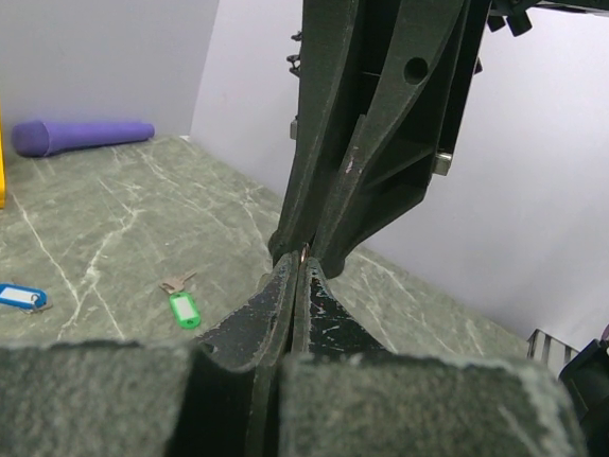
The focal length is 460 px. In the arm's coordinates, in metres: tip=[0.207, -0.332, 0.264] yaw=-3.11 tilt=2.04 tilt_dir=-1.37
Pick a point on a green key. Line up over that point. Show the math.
Green key: at (183, 309)
Where the gripper would land: below the image
Error right in the image ≈ -0.065 m
Error up in the image ≈ 0.260 m
Image right, in the arm's axes = (cos(yaw), sin(yaw)) = (cos(-3.11), sin(-3.11)) = (-1.000, -0.032)
Image up, in the arm's axes = (-sin(yaw), cos(yaw)) = (0.032, -1.000)
Move = error right × image right + error up × image up = -0.065 × (-1.000, -0.032) + 0.260 × (0.032, -1.000) = (0.073, -0.258) m
New position = tip + move = (0.207, -0.332) + (0.073, -0.258) = (0.280, -0.590) m
Distance to move = √(0.073² + (-0.258)²) = 0.268 m
Lined up before moving (within 0.02 m)? 0.268 ≥ 0.02, so no
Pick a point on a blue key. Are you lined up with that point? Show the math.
Blue key: at (17, 296)
Where the gripper would land: below the image
Error right in the image ≈ -0.204 m
Error up in the image ≈ 0.216 m
Image right, in the arm's axes = (cos(yaw), sin(yaw)) = (cos(-3.11), sin(-3.11)) = (-1.000, -0.032)
Image up, in the arm's axes = (-sin(yaw), cos(yaw)) = (0.032, -1.000)
Move = error right × image right + error up × image up = -0.204 × (-1.000, -0.032) + 0.216 × (0.032, -1.000) = (0.211, -0.209) m
New position = tip + move = (0.207, -0.332) + (0.211, -0.209) = (0.418, -0.541) m
Distance to move = √(0.211² + (-0.209)²) = 0.297 m
Lined up (within 0.02 m)? 0.297 ≥ 0.02, so no
